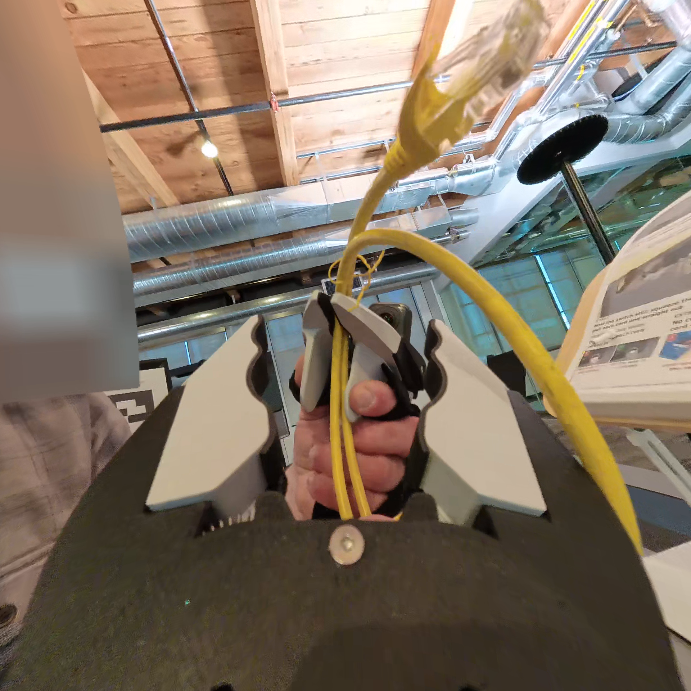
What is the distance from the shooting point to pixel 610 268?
1.253ft

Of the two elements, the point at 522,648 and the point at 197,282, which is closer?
the point at 522,648

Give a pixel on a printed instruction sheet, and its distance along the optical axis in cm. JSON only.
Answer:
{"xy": [635, 317], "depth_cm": 30.4}

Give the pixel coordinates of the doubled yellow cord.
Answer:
[335,430]

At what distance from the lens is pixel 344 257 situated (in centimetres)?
14.2

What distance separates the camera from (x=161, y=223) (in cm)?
260.3

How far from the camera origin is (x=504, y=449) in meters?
0.071

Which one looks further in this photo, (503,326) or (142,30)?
(142,30)

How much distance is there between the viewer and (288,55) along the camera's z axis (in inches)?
83.50

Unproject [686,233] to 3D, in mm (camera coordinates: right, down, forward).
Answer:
(351, -115, 298)

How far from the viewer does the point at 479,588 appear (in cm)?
4.5

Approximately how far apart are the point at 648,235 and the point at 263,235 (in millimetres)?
3083

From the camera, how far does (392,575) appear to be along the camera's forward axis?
46 millimetres

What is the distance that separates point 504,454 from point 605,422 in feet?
1.002

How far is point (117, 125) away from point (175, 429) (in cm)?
262.7

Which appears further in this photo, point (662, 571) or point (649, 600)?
point (662, 571)

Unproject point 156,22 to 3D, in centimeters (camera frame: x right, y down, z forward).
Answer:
(-113.3, -193.6, 173.7)

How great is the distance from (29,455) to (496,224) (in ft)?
14.192

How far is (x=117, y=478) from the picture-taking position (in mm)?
63
